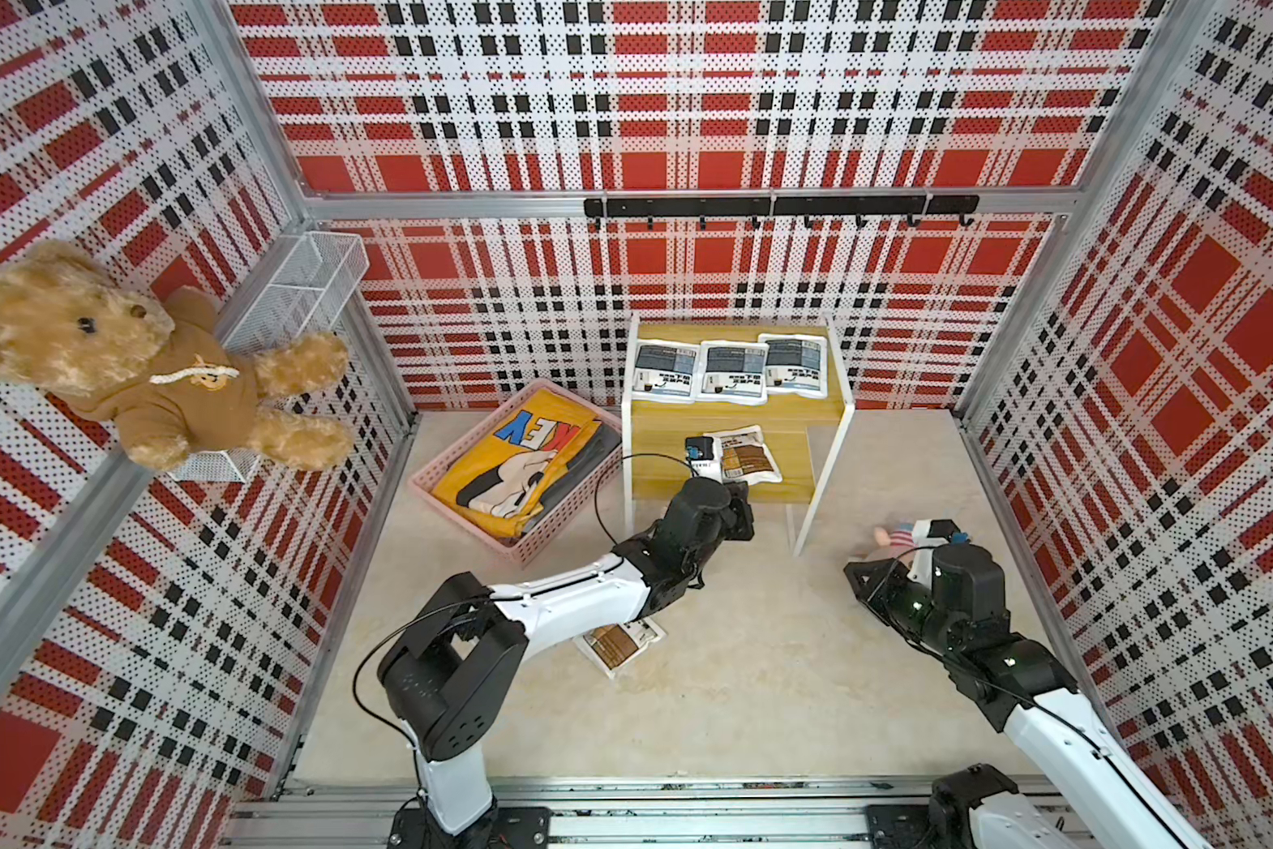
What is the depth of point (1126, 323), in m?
0.862
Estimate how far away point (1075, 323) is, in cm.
96.8
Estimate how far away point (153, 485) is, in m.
0.663
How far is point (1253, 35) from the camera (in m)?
0.675
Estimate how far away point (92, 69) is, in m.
0.597
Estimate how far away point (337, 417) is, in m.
1.045
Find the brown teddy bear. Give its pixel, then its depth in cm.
(56, 316), 49.1 cm
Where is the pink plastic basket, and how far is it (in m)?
(422, 487), 1.034 m
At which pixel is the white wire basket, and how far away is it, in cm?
(305, 287), 78.9 cm
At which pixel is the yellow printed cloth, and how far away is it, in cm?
(499, 484), 103.2 cm
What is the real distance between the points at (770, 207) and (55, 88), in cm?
81.6
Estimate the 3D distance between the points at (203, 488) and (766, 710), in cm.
79.7
